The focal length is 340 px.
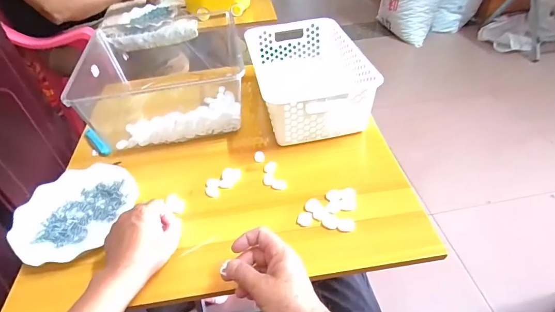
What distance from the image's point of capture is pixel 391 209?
20.08 inches

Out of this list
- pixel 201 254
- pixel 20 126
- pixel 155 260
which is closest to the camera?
pixel 155 260

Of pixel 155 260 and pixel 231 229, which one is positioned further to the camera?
pixel 231 229

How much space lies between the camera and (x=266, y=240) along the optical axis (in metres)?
0.405

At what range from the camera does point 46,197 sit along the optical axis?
564 mm

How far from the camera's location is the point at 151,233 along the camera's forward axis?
0.439 meters

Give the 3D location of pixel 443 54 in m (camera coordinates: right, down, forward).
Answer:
(0.989, -0.606, 2.020)

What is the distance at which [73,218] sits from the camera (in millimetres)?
534

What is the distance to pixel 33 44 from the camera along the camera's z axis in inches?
43.80

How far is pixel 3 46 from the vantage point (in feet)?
2.914

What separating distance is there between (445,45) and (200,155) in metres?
1.897

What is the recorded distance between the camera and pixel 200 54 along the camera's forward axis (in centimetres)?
134.9

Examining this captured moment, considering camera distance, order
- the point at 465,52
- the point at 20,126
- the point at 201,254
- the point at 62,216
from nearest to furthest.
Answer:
the point at 201,254 < the point at 62,216 < the point at 20,126 < the point at 465,52

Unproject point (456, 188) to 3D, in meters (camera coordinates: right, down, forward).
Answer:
(0.646, 0.118, 1.220)

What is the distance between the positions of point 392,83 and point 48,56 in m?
1.885

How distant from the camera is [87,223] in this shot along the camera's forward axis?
0.530 metres

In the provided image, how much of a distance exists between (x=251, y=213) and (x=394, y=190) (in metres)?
0.230

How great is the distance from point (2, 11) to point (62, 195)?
109.2cm

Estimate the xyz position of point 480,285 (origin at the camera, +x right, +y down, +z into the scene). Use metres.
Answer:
(0.549, 0.349, 0.913)

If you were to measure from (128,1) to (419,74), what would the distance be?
1.697 m

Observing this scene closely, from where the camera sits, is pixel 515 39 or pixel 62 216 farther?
pixel 515 39

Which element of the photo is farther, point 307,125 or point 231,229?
point 307,125

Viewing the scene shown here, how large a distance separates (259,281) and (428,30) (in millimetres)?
1968
